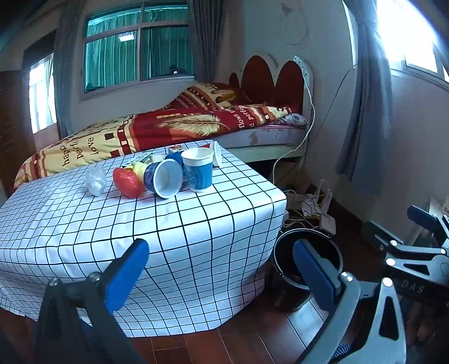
A ruler laid along the blue paper cup at <197, 160> would read about 100 mm.
From the image, the width of the blue paper cup at <197, 160> is estimated at 56 mm.
The scene depth at the blue paper cup at <197, 160> is 330 mm.
